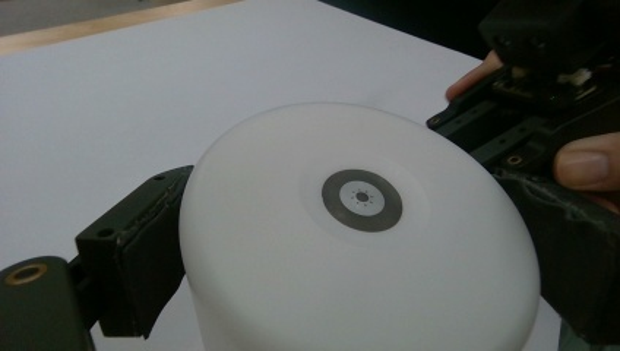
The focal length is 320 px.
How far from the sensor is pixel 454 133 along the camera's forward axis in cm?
16.5

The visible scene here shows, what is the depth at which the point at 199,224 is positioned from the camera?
6.0cm

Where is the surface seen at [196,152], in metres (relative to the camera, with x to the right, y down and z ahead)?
(-0.090, -0.018, 0.252)

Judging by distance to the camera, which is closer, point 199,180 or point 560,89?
point 199,180

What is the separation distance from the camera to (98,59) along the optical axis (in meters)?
0.329

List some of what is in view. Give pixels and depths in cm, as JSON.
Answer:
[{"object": "cup", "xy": [357, 242], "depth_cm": 6.0}]

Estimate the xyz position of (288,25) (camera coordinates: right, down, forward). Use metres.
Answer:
(-0.031, -0.216, 0.454)

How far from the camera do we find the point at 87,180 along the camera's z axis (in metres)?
0.218

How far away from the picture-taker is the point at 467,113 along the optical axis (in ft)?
0.561

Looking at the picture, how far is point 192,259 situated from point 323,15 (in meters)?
0.519

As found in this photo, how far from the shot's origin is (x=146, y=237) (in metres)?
0.067

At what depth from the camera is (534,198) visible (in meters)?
0.074

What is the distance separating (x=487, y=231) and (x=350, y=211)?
0.029 meters

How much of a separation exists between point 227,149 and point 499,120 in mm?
150

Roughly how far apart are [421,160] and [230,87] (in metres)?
0.283

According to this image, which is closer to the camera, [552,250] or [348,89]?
[552,250]

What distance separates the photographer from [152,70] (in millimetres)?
326

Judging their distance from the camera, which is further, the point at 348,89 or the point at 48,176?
the point at 348,89
